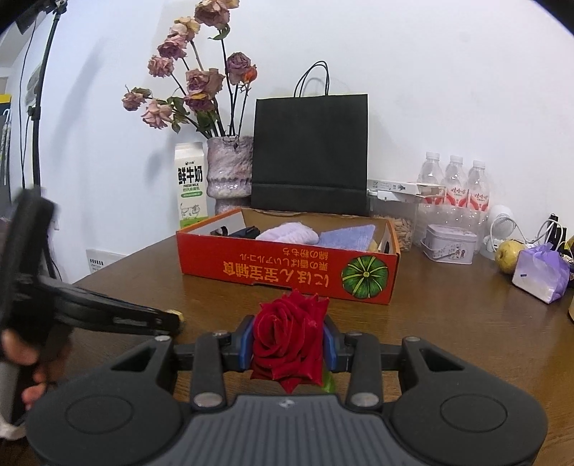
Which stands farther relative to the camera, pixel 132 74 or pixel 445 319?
pixel 132 74

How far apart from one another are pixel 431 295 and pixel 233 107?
1.740ft

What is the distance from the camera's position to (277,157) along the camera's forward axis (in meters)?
0.546

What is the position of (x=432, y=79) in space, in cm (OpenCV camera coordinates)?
(35.1, -43.5, 46.6)

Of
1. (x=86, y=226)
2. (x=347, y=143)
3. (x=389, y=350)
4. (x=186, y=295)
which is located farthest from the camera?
(x=86, y=226)

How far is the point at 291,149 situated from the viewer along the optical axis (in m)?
0.532

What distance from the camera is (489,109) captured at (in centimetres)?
44.0

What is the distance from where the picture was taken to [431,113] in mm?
501

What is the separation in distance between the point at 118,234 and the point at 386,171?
0.998 metres

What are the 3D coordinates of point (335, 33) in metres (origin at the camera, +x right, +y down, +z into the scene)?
(0.121, -0.577, 0.492)

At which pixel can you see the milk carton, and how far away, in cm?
(190, 190), 58.3 cm

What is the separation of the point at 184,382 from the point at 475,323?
338 millimetres

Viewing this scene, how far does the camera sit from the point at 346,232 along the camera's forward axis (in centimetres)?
42.8

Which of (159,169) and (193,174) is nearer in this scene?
(193,174)

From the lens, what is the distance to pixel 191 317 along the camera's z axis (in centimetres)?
30.1

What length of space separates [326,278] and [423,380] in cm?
27.9

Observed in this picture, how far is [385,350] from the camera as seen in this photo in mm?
90

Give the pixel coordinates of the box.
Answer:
(287, 265)

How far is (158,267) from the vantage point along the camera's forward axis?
44.4 cm
